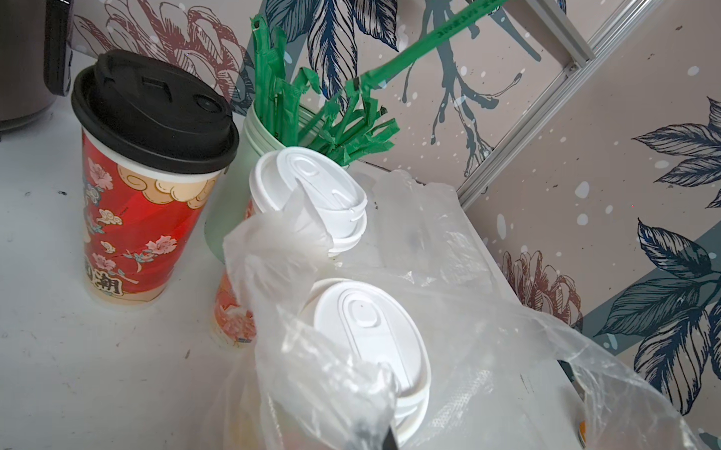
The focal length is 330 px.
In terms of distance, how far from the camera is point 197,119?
0.208 meters

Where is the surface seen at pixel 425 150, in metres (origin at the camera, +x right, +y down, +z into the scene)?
(0.165, -0.172, 0.852)

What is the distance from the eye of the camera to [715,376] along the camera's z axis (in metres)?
0.502

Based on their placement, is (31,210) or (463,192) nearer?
(31,210)

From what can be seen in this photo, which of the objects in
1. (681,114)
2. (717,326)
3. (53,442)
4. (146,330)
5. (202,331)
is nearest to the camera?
(53,442)

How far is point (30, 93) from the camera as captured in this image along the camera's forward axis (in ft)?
1.041

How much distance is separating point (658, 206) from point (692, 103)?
6.98 inches

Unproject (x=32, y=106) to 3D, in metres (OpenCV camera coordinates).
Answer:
(-0.303, -0.101, 0.324)

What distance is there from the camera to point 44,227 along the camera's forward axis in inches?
11.76

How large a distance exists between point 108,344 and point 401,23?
632mm

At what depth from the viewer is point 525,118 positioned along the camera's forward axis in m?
0.854

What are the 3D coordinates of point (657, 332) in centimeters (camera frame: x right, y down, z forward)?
(52.7, 17.9, 57.1)

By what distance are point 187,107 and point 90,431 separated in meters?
0.214

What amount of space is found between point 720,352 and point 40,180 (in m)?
0.912

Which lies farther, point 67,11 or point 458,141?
point 458,141

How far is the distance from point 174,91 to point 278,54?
0.371ft

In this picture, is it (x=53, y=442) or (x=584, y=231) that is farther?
(x=584, y=231)

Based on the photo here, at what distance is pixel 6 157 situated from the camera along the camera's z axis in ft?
1.061

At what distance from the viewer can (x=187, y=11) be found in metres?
0.527

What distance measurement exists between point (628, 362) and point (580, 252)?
213mm

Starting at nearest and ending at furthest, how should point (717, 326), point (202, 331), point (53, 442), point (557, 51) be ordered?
point (53, 442) < point (202, 331) < point (717, 326) < point (557, 51)

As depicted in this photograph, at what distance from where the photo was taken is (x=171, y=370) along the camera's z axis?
276mm

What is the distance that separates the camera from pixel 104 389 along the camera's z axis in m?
0.244
